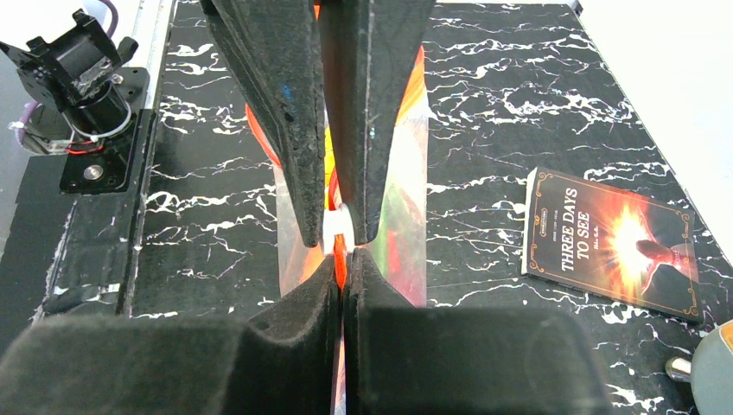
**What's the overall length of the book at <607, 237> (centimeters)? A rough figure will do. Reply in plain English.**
The estimated length of the book at <607, 237> is 21 centimeters.

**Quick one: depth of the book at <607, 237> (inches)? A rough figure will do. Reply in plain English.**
From the lens, the book at <607, 237> is about 18 inches away.

